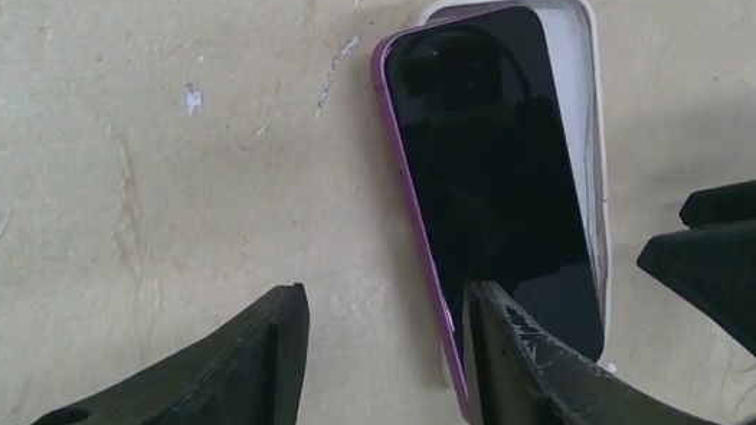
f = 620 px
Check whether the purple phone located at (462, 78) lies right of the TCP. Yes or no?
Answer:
yes
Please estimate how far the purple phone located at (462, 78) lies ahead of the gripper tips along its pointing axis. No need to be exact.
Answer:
I'd say 9 cm.
